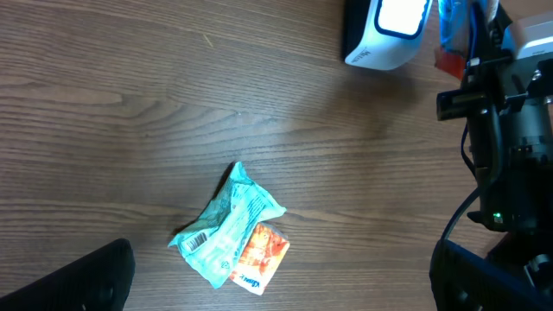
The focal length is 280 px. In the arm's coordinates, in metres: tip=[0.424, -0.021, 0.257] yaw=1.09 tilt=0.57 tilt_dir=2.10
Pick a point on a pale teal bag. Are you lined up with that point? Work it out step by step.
Pale teal bag: at (212, 241)
Going straight down, the gripper lands at: (207, 186)
Gap right in the picture ≈ 0.004 m
Gap up in the picture ≈ -0.060 m
Picture right, in the arm's axes = (cos(yaw), sin(yaw)) = (cos(1.09), sin(1.09)) = (0.462, 0.887)
Picture up, in the arm's axes = (-sin(yaw), cos(yaw)) = (-0.887, 0.462)
Move = gap right * picture right + gap up * picture up = 0.004 * (0.462, 0.887) + (-0.060) * (-0.887, 0.462) = (0.055, -0.024) m
New position = tip + move = (0.424, -0.021) + (0.055, -0.024) = (0.479, -0.045) m
Length of the move = sqrt(0.055^2 + (-0.024)^2) = 0.060 m
Lined up (within 0.02 m)? 0.060 >= 0.02, so no
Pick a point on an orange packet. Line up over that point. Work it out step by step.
Orange packet: at (268, 246)
Going straight down, the gripper lands at: (207, 186)
Gap right in the picture ≈ 0.071 m
Gap up in the picture ≈ -0.071 m
Picture right, in the arm's axes = (cos(yaw), sin(yaw)) = (cos(1.09), sin(1.09)) = (0.462, 0.887)
Picture up, in the arm's axes = (-sin(yaw), cos(yaw)) = (-0.887, 0.462)
Move = gap right * picture right + gap up * picture up = 0.071 * (0.462, 0.887) + (-0.071) * (-0.887, 0.462) = (0.096, 0.030) m
New position = tip + move = (0.424, -0.021) + (0.096, 0.030) = (0.520, 0.009) m
Length of the move = sqrt(0.096^2 + 0.030^2) = 0.101 m
Lined up before the move (within 0.02 m)? 0.101 >= 0.02, so no
